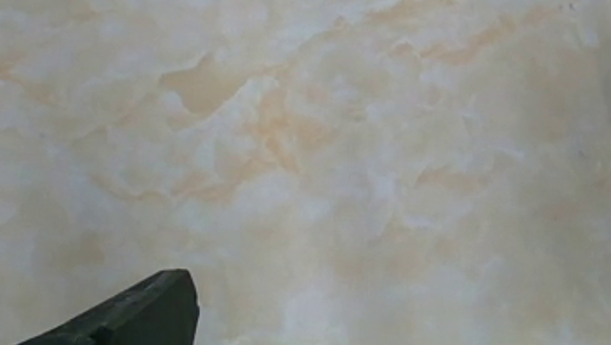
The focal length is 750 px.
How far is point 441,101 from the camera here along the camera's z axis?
0.395m

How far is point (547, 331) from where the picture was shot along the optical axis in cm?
36.9

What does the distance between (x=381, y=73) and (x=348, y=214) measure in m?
0.078

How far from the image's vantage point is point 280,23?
39.7cm

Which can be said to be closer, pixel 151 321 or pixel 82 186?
pixel 151 321

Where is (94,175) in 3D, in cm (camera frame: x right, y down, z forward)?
(-9.8, 0.2, 36.9)

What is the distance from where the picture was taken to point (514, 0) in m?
0.415

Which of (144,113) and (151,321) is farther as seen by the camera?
(144,113)

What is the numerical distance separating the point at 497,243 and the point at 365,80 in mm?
109

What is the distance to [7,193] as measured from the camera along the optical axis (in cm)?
36.3

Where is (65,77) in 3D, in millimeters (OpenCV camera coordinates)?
(-114, -46, 380)

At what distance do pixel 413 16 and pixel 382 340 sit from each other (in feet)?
0.570

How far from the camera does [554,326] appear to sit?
37.0 centimetres

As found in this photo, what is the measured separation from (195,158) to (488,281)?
6.24 inches

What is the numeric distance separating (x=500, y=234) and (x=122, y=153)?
192mm

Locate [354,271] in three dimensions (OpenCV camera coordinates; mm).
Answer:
(25, 49, 368)

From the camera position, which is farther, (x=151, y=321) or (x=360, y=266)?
(x=360, y=266)

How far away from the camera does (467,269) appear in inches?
14.72

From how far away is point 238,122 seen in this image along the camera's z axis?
0.382 metres

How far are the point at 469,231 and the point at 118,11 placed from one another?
208 millimetres

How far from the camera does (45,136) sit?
37.2 centimetres
